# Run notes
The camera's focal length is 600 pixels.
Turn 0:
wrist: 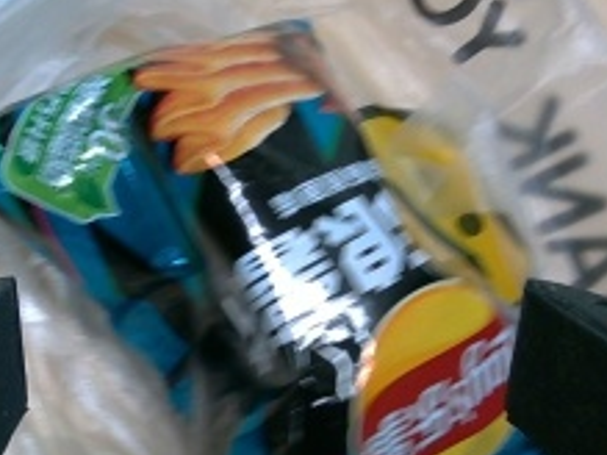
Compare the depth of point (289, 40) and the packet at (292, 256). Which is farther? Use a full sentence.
Of the two, point (289, 40) and the packet at (292, 256), the farther is point (289, 40).
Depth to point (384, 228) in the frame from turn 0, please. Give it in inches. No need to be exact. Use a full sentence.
The depth at point (384, 228) in the frame from turn 0 is 6 inches.
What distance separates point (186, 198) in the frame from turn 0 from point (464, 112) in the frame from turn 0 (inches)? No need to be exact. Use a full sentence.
The 3D distance between point (186, 198) in the frame from turn 0 and point (464, 112) in the frame from turn 0 comes to 6 inches.
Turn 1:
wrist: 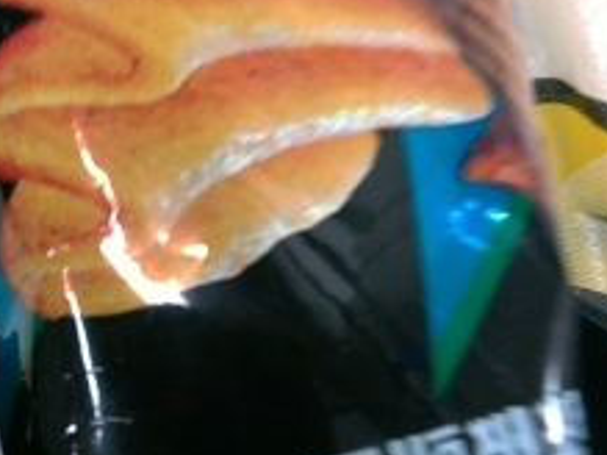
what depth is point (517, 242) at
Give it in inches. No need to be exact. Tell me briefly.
The distance between the lens and point (517, 242) is 2 inches.
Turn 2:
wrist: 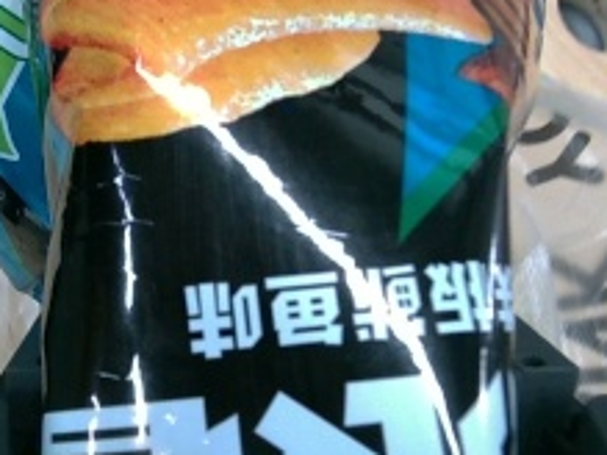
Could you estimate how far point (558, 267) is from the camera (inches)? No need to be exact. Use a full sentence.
From the viewpoint of this photo, point (558, 267) is 10 inches away.
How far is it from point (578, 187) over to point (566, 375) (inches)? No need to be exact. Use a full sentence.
Taking depth into account, point (578, 187) and point (566, 375) are 7 inches apart.
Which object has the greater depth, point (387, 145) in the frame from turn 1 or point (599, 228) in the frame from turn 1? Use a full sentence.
Between point (387, 145) in the frame from turn 1 and point (599, 228) in the frame from turn 1, the greater distance from the camera belongs to point (599, 228) in the frame from turn 1.
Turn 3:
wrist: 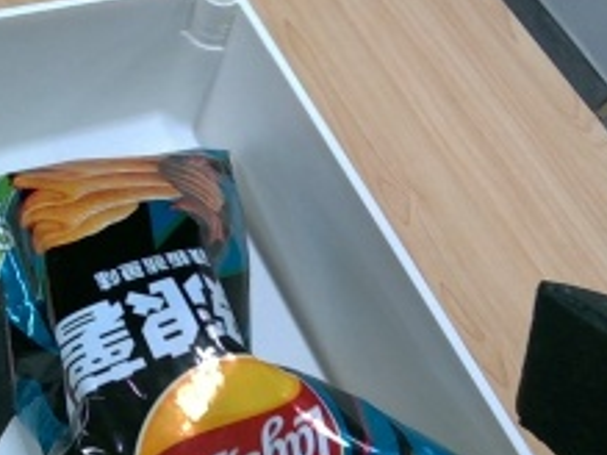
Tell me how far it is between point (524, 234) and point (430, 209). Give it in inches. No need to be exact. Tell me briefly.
From point (524, 234) to point (430, 209) it is 2 inches.
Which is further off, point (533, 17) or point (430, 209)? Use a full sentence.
Of point (533, 17) and point (430, 209), the camera is farther from point (533, 17).
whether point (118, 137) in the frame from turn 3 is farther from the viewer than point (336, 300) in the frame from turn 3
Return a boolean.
True
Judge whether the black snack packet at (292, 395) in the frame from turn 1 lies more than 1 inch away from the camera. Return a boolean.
True
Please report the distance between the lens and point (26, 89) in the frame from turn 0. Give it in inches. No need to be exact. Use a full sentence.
The camera sees point (26, 89) in the frame from turn 0 at a depth of 8 inches.
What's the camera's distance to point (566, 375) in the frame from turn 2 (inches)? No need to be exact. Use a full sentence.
From where the picture was taken, point (566, 375) in the frame from turn 2 is about 3 inches away.
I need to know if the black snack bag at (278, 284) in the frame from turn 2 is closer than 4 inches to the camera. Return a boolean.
True
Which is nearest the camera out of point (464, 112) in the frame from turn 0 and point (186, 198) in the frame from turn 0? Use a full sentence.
Out of point (464, 112) in the frame from turn 0 and point (186, 198) in the frame from turn 0, closest to the camera is point (186, 198) in the frame from turn 0.
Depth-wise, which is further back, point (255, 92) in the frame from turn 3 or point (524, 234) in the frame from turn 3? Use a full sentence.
Comparing point (255, 92) in the frame from turn 3 with point (524, 234) in the frame from turn 3, the object at greater depth is point (524, 234) in the frame from turn 3.
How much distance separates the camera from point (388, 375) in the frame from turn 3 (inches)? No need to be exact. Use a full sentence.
Seen from the camera, point (388, 375) in the frame from turn 3 lies at a depth of 10 inches.
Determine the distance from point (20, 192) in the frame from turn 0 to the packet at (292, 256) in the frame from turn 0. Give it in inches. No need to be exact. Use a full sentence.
The segment joining point (20, 192) in the frame from turn 0 and the packet at (292, 256) in the frame from turn 0 has a length of 4 inches.
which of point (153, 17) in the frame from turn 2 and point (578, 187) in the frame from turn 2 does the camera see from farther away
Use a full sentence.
Of point (153, 17) in the frame from turn 2 and point (578, 187) in the frame from turn 2, the more remote from the camera is point (578, 187) in the frame from turn 2.
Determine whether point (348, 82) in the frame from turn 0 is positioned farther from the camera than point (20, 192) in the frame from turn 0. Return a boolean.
True
